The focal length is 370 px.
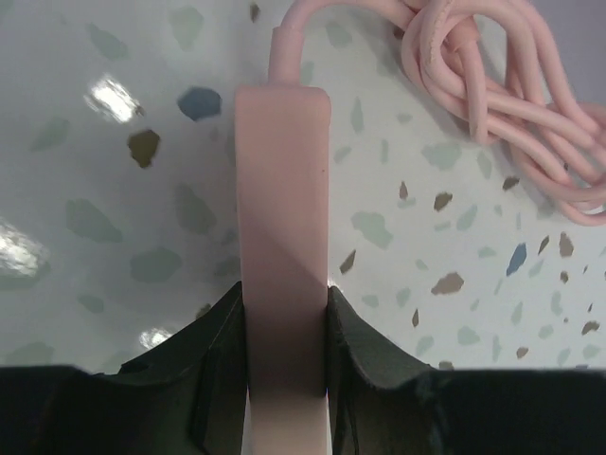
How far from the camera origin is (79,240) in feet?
0.440

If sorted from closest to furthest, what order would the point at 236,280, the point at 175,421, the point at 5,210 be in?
the point at 175,421
the point at 5,210
the point at 236,280

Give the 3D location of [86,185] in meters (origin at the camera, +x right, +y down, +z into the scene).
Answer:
(-0.080, -0.016, 0.131)

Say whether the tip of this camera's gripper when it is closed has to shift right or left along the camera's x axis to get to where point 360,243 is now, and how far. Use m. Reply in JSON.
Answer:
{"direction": "right", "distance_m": 0.033}

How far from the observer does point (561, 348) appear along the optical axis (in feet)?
0.858

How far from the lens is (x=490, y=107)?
161mm

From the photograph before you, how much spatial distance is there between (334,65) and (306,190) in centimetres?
7.5

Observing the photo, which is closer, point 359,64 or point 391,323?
point 359,64

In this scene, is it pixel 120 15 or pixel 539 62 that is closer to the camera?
pixel 120 15

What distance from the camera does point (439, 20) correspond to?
0.463 feet

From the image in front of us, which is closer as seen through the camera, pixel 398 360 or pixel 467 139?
pixel 398 360

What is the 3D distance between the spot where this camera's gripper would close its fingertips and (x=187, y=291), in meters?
0.042

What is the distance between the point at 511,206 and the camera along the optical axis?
212 mm

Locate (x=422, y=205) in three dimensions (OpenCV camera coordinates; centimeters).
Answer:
(5.8, -1.3, 18.8)

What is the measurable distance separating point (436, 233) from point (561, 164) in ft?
0.237

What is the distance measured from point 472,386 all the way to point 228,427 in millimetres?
89

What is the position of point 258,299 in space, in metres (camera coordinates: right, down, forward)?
(-0.016, 0.022, 0.118)

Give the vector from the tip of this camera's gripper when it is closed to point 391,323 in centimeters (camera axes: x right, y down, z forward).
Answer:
(5.2, 2.5, 4.9)

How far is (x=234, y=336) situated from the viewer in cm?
10.6

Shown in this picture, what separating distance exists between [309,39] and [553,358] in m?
0.267

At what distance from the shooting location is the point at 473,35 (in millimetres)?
149

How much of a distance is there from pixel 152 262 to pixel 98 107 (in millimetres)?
59

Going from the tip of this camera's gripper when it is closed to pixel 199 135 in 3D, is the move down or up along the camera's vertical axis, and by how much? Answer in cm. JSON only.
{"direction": "up", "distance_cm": 6.1}

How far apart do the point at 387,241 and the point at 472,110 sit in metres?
0.070

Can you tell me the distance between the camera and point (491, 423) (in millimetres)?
31

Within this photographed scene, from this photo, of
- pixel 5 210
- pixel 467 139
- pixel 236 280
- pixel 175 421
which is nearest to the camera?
pixel 175 421

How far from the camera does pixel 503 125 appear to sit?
0.165 m
